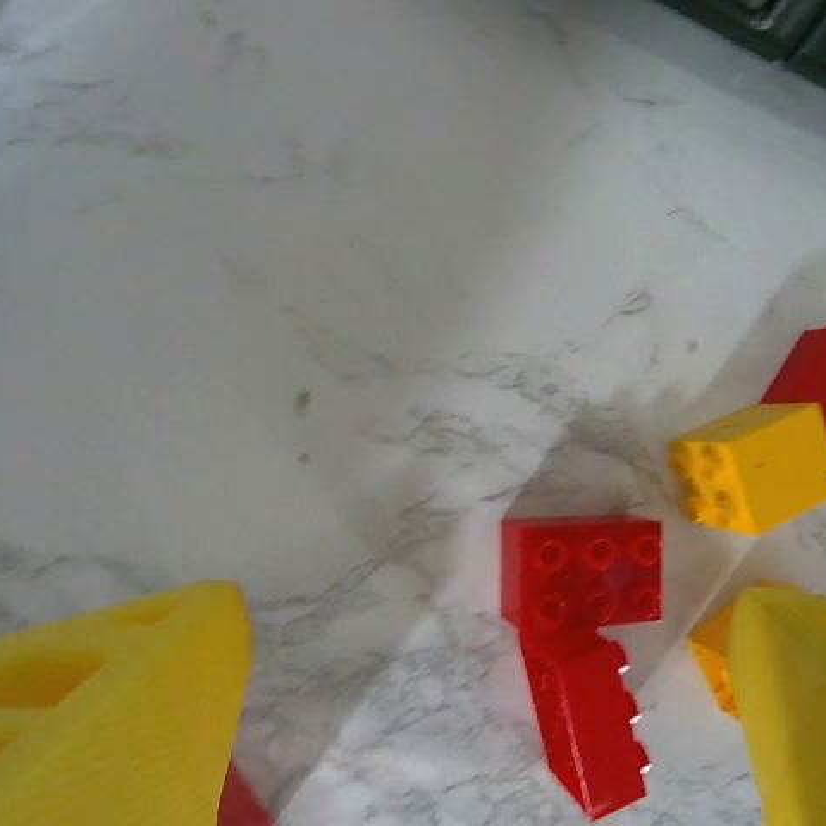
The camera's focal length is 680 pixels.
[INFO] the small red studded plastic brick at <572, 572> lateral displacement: 0.024 metres to the right.
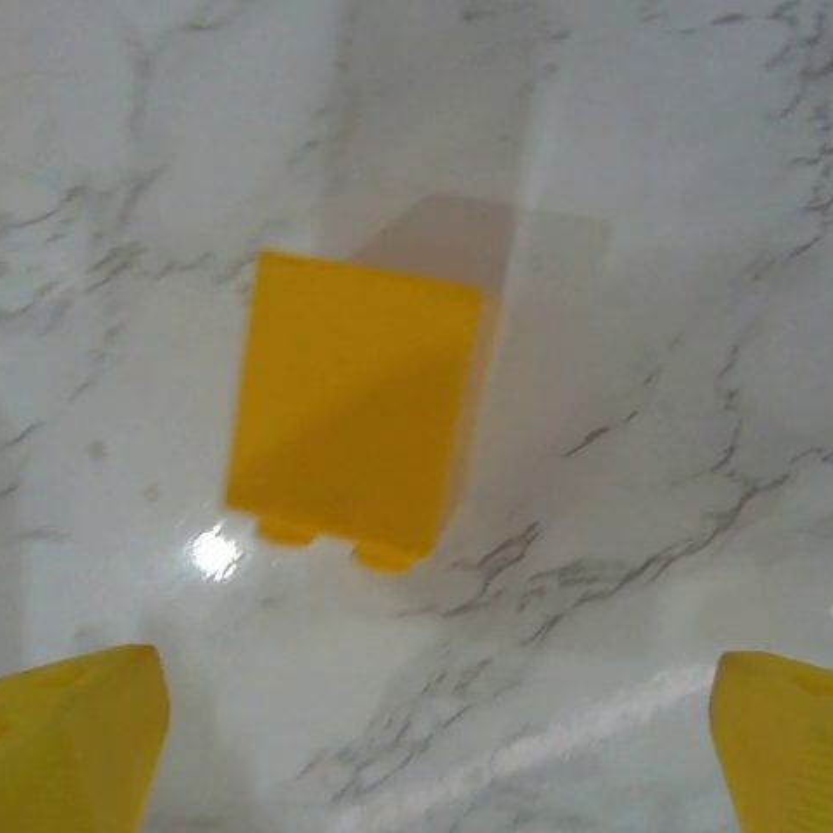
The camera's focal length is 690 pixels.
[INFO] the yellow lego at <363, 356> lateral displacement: 0.011 metres to the left.
